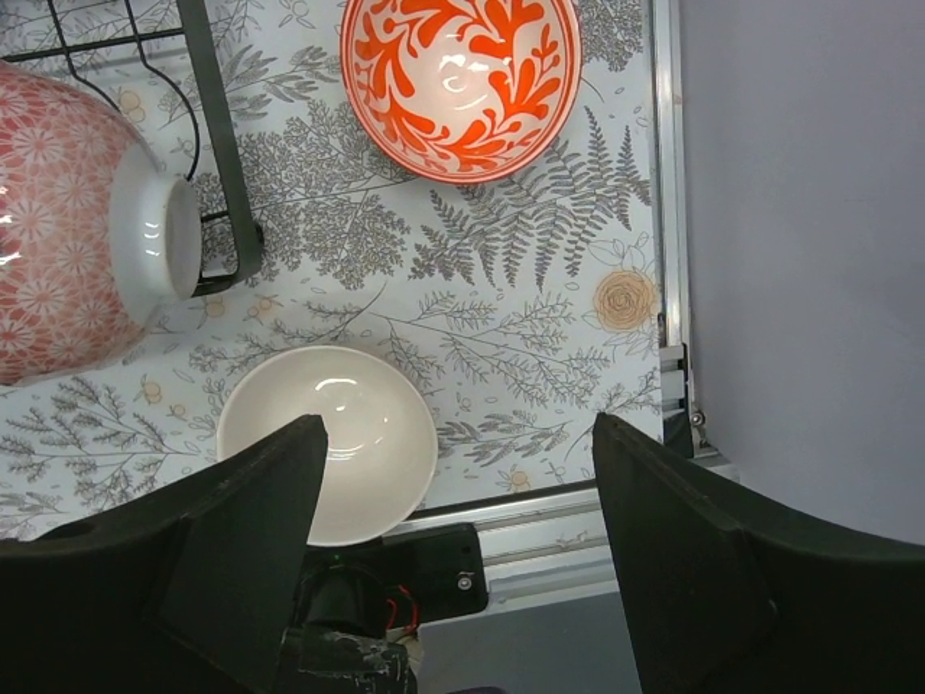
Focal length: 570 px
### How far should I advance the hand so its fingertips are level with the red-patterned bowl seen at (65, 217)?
Approx. 0.061 meters.

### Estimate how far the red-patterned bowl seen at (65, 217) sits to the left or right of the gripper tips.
Left: 0.121 meters.

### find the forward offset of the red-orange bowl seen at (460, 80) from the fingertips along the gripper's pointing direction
Approx. 0.231 meters.

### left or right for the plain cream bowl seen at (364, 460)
Left.

